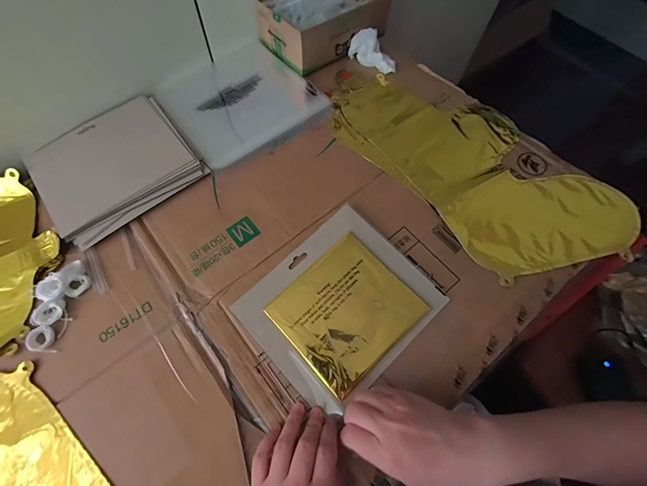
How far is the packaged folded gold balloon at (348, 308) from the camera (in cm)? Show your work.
Edge pixels: (403, 255), (285, 377)
Actual size ≈ 19.3 cm
Apparent size = √((403 − 285)² + (377 − 255)²) = 170 px
Focal length ≈ 330 px
Distance = focal length × actual size / apparent size = 330 × 19.3 / 170 = 37.5 cm
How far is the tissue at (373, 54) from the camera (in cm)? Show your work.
Edge pixels: (360, 30), (385, 74)
Actual size ≈ 8.3 cm
Apparent size = √((385 − 360)² + (74 − 30)²) = 51 px
Distance = focal length × actual size / apparent size = 330 × 8.3 / 51 = 53.7 cm
